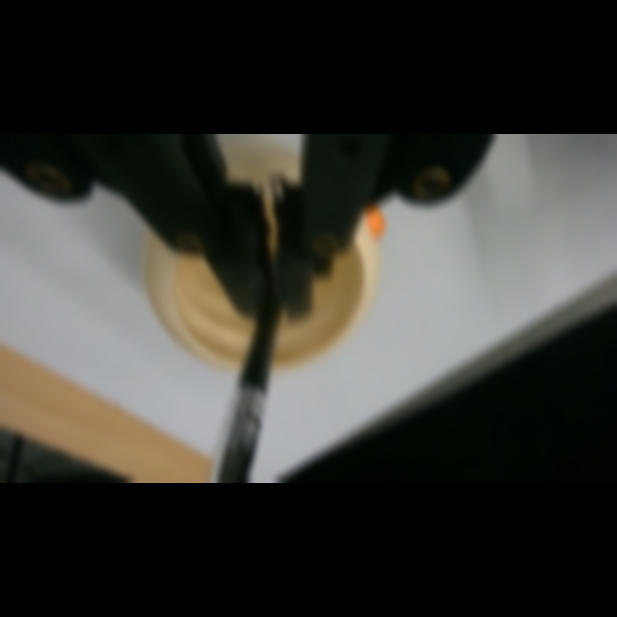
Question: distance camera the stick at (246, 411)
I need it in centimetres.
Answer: 7.1 cm

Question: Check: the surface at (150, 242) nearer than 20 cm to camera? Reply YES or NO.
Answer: YES

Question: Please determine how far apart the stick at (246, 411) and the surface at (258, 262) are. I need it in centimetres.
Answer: 3.7 cm

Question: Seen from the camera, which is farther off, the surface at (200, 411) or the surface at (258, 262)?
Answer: The surface at (200, 411)

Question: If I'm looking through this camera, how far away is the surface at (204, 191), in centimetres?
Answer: 6.5 cm

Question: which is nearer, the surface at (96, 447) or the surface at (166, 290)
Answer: The surface at (166, 290)

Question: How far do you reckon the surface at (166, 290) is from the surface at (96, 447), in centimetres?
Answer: 28.4 cm

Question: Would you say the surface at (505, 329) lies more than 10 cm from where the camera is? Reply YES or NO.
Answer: YES

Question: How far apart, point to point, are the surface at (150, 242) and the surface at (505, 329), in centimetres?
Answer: 33.5 cm

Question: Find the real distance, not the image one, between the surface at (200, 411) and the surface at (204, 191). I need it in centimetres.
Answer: 26.4 cm

